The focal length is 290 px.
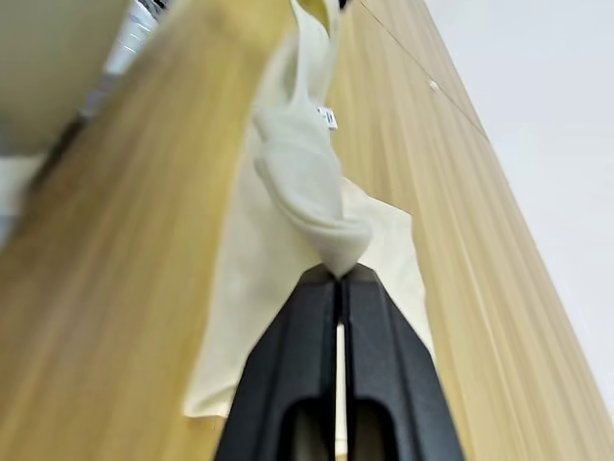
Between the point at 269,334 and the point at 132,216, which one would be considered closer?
the point at 269,334

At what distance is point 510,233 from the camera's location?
1.995 feet

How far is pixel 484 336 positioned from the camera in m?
0.40

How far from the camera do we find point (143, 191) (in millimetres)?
212

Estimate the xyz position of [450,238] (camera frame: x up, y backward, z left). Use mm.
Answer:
(13, -457, -213)

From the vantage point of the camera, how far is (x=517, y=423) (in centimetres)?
36.8

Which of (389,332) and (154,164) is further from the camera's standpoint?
(154,164)

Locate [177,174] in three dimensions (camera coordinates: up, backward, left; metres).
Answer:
(0.058, -0.232, 0.109)

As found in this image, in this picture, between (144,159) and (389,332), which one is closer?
(389,332)

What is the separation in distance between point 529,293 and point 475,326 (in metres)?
0.22

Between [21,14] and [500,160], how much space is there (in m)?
0.87

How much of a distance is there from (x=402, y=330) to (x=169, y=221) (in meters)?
0.20

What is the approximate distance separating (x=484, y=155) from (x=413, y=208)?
44.1 centimetres

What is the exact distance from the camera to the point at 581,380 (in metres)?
0.51

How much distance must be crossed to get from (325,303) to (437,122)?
2.248ft

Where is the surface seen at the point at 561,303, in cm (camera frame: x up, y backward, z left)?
(-11.6, -60.3, -51.3)

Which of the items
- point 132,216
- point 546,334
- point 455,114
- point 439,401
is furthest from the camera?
point 455,114

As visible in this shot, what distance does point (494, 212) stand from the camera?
602 mm

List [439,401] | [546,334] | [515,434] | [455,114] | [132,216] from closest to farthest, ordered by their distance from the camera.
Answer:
[439,401], [132,216], [515,434], [546,334], [455,114]

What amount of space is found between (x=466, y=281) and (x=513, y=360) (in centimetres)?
12.7

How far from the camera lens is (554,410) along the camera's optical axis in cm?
42.4

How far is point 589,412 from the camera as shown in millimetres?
482

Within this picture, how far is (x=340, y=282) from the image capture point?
0.08m
